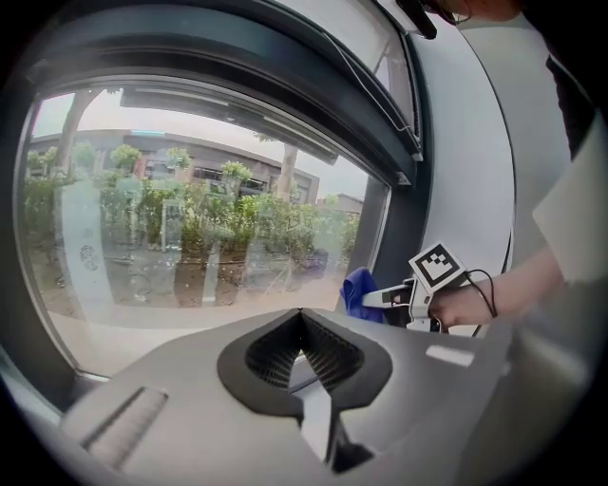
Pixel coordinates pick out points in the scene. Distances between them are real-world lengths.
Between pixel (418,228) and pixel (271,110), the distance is 45 centimeters.
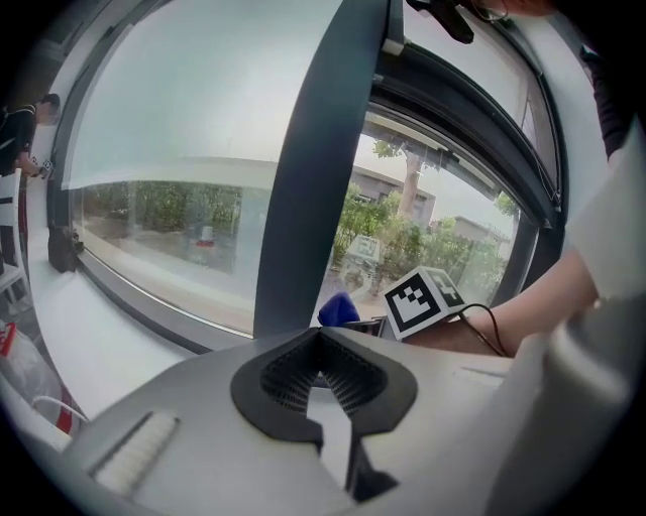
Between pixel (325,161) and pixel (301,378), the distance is 18 centimeters.
